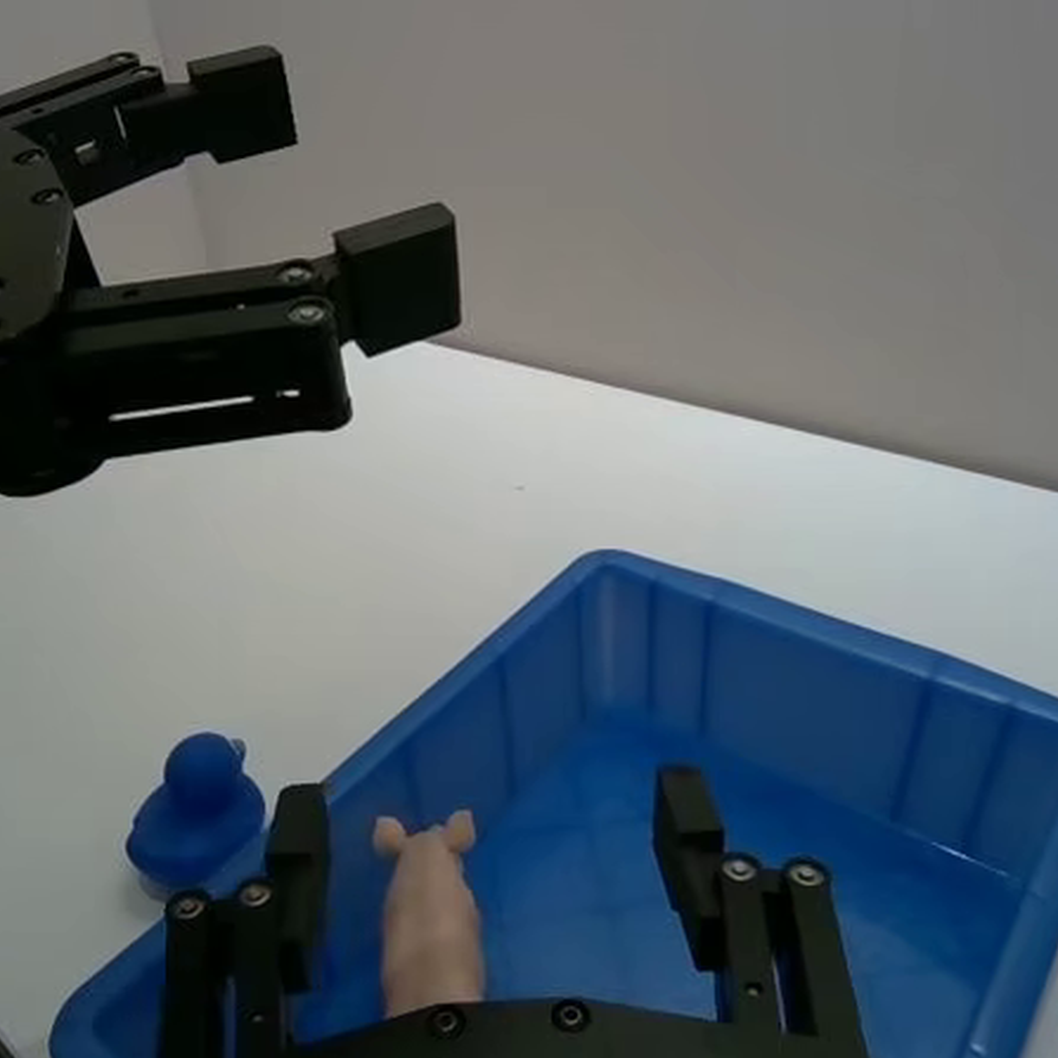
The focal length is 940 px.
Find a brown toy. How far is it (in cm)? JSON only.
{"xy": [434, 952], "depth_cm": 24.0}
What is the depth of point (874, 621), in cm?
40.6
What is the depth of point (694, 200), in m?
0.520
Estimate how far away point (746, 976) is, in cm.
13.2
